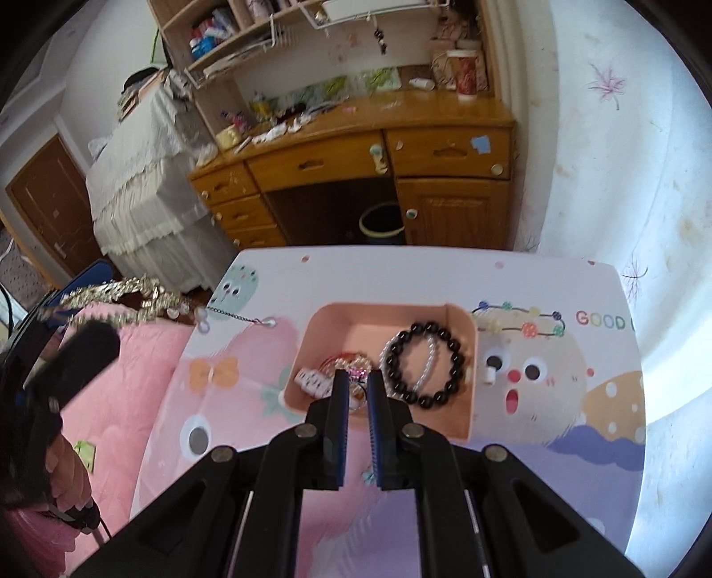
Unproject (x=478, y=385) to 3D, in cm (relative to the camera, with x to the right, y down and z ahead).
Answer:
(12.3, 8.1, 25.0)

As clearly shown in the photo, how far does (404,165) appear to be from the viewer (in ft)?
2.206

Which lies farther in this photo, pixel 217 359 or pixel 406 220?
pixel 406 220

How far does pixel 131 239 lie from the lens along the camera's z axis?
3.834ft

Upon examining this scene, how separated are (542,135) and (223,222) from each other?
1.195 meters

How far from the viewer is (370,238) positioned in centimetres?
107.8

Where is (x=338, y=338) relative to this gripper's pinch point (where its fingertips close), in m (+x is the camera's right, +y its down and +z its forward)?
(-0.023, 0.001, 0.192)

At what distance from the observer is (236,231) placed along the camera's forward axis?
111.0 centimetres

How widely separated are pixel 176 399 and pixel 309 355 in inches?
9.92

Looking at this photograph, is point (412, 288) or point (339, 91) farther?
point (339, 91)

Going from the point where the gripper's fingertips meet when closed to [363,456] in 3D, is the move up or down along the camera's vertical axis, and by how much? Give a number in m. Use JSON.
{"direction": "down", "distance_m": 0.112}

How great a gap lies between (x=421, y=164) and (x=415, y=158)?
24 mm

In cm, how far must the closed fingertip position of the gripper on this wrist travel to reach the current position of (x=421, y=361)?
16.6

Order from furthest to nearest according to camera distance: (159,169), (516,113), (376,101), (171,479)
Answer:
(159,169) > (376,101) > (516,113) > (171,479)

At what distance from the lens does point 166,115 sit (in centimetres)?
74.4

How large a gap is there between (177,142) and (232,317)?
1051 mm

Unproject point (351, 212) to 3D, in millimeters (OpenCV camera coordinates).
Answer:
(-31, -495, 1372)

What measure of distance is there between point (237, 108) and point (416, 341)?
1392 millimetres

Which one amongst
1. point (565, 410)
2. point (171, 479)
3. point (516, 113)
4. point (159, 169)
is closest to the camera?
point (565, 410)

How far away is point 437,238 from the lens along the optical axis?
33.73 inches

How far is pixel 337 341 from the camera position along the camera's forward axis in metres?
0.318

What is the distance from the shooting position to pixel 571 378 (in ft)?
0.708

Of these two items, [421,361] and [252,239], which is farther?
[252,239]

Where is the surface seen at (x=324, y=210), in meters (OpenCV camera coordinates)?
(-0.160, -0.463, 1.258)

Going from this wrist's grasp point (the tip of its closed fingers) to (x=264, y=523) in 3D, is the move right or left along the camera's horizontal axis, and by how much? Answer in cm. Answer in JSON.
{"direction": "left", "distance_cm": 2.1}

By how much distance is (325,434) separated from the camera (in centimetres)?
7.7

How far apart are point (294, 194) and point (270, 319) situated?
0.835 meters
